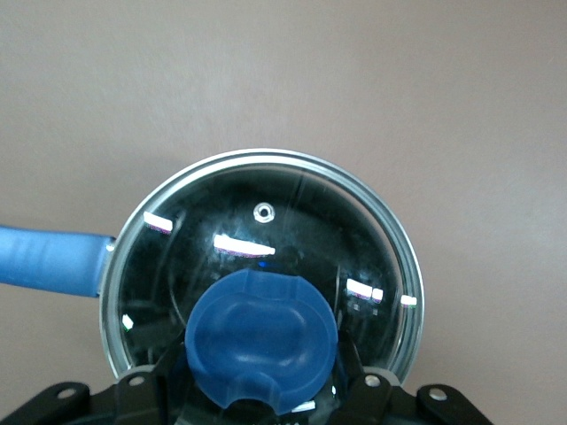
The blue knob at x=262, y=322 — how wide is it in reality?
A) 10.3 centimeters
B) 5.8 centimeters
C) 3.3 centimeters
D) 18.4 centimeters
B
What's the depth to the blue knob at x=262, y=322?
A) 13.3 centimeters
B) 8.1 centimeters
A
